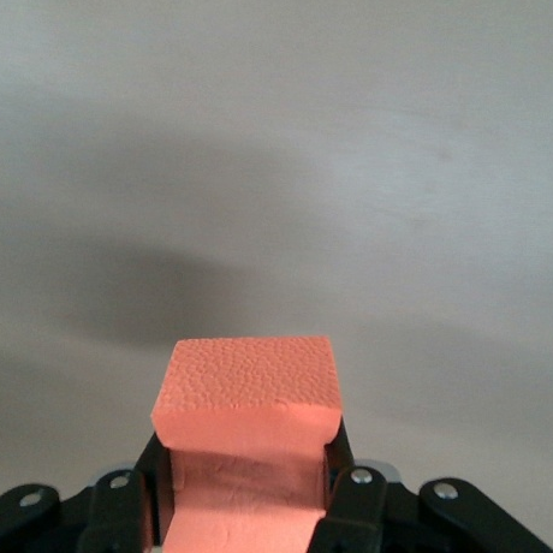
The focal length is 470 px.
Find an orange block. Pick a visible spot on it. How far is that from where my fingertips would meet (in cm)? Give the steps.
Where the fingertips would meet: pixel (252, 435), depth: about 16.4 cm
Orange block: pixel (247, 415), depth: about 13.4 cm
Forward = object depth - fingertip depth = 13.4 - 16.4 = -3.0 cm
Right of the fingertips: about 0.0 cm
Down from the fingertips: about -1.7 cm
Straight-line distance = sqrt(forward^2 + right^2 + down^2) = sqrt((-3.0)^2 + 0.0^2 + (-1.7)^2) = 3.4 cm
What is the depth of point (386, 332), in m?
0.33
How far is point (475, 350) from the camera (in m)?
0.33
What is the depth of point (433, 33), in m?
0.28
